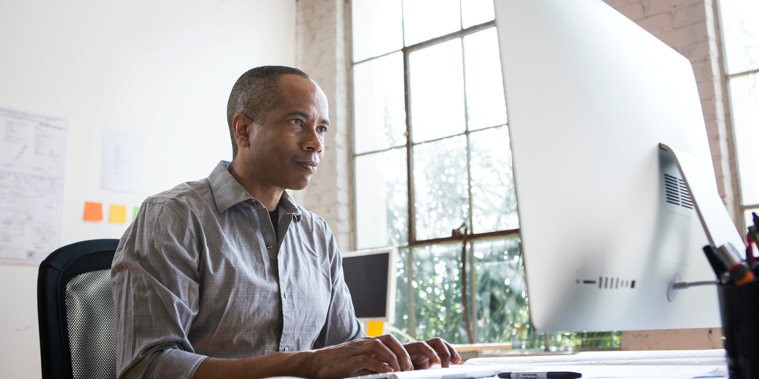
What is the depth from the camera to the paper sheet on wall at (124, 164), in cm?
278.9
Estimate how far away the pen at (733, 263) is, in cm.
49.4
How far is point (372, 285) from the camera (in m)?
2.53
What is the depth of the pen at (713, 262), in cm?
52.2
